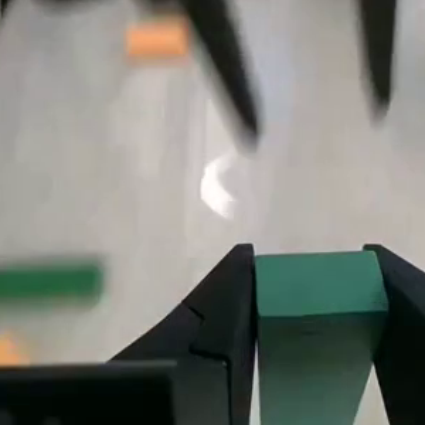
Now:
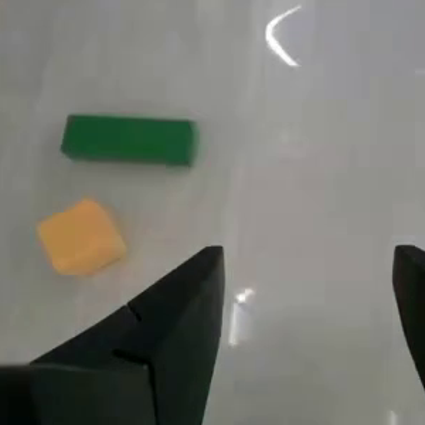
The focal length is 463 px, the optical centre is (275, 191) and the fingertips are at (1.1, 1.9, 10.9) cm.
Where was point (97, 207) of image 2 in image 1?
[8, 342]
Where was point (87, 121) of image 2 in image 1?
[2, 271]
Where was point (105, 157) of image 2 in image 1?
[18, 298]
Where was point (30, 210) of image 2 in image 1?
out of view
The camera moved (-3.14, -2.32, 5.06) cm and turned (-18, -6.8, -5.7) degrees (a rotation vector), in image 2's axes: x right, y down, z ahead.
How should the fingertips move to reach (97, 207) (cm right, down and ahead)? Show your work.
In image 1: (8, 342)
Lens distortion: small
With the camera's turn undone = (8, 342) rotated by (18, 6.8, 5.7) degrees = (81, 166)
Shift in y = 166 − 207 = -41 px
Pixels from centre = 166 − 191 = -25 px
Depth = (focal length × move down − pixels from centre × move ahead) / shift = (463 × (-2.32) − (-25) × 5.06) / (-41) = (-1074.16 − (-126.5)) / (-41) = -947.66 / (-41) = 23.1 cm
Right of the camera = (x − centre x) × depth / focal length = (97 − 275) × 23.1 / 463 = -8.9 cm
Down from the camera = (y − centre y) × depth / focal length = (207 − 191) × 23.1 / 463 = 0.8 cm
From the fingertips = (right, down, depth) − fingertips = (-8.9, 0.8, 23.1) − (1.1, 1.9, 10.9) = (-10.0, -1.1, 12.2) cm
Between the fingers? no
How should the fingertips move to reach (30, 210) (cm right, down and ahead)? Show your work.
In image 1: out of view, so can't triangulate
Depth ≈ 26.5 cm
Right of the camera ≈ -14.2 cm
Down from the camera ≈ 1.1 cm
From the fingertips = (right, down, depth) − fingertips = (-14.2, 1.1, 26.5) − (1.1, 1.9, 10.9) = (-15.3, -0.8, 15.6) cm
Between the fingers? no
